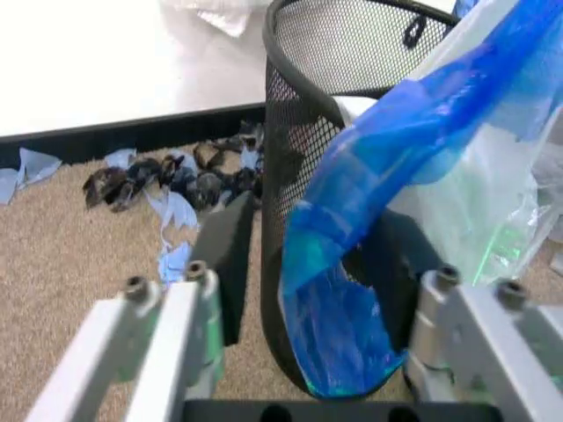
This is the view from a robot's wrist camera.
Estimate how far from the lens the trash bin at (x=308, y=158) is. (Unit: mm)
176
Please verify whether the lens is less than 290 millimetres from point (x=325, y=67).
No.
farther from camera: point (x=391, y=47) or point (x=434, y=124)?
point (x=391, y=47)
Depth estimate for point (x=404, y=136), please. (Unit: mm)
92
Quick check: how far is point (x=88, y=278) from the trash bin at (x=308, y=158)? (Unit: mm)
347
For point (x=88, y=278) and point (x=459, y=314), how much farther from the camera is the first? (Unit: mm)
302
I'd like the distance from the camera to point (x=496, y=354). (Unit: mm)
60
